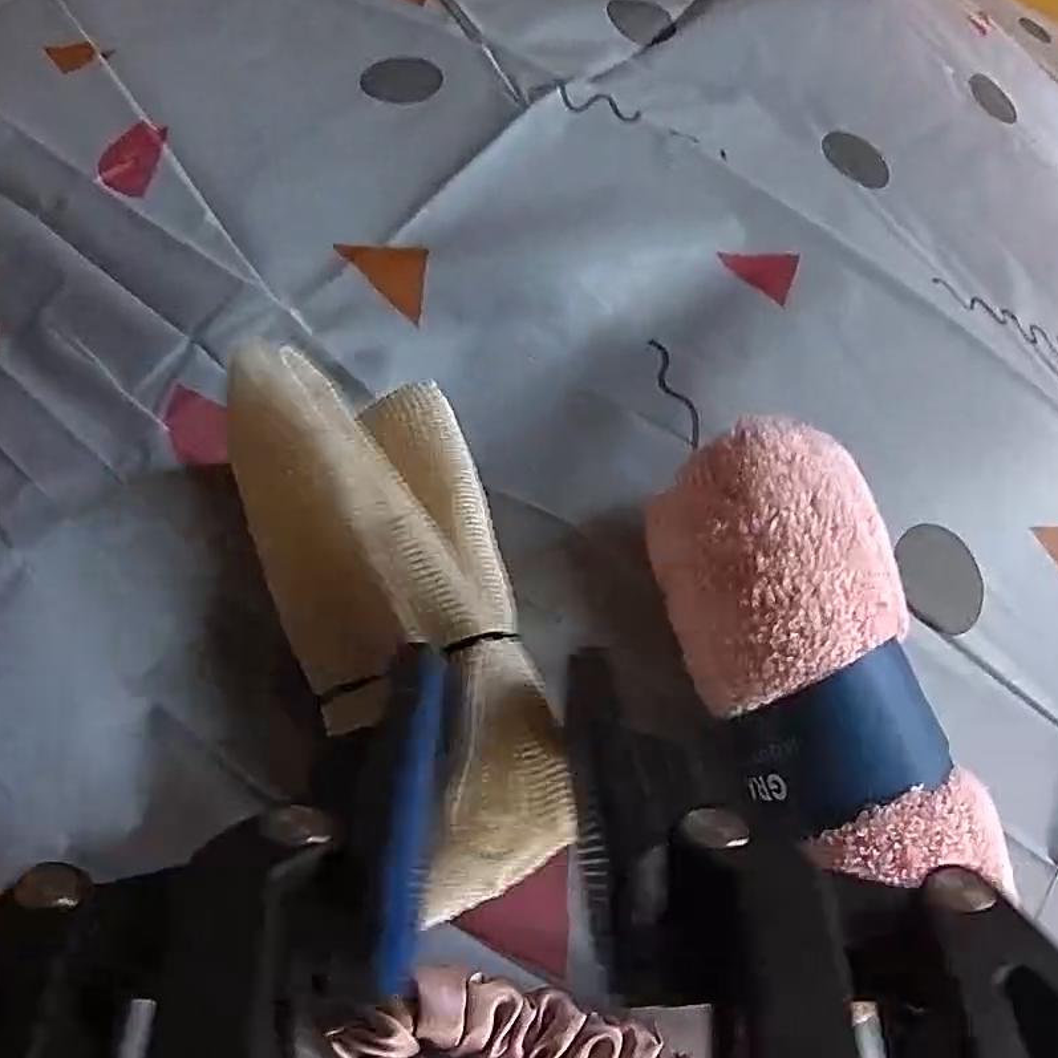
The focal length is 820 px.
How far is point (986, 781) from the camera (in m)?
0.16
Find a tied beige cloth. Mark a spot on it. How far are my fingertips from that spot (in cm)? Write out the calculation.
Where the fingertips would meet: at (504, 682), depth: about 12.9 cm
Tied beige cloth: at (367, 514), depth: about 13.6 cm
Forward = object depth - fingertip depth = 13.6 - 12.9 = 0.7 cm
Right of the fingertips: about -2.3 cm
Down from the fingertips: about -2.7 cm
Total distance = sqrt(forward^2 + right^2 + down^2) = sqrt(0.7^2 + (-2.3)^2 + (-2.7)^2) = 3.6 cm
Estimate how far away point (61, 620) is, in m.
0.15
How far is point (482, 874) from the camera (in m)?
0.12
